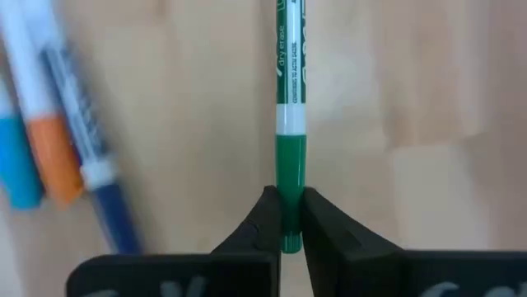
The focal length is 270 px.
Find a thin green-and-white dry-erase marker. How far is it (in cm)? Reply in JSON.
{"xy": [289, 98], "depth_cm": 9.2}
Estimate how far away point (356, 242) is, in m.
0.062
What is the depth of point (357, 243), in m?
0.062
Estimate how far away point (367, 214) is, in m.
0.125
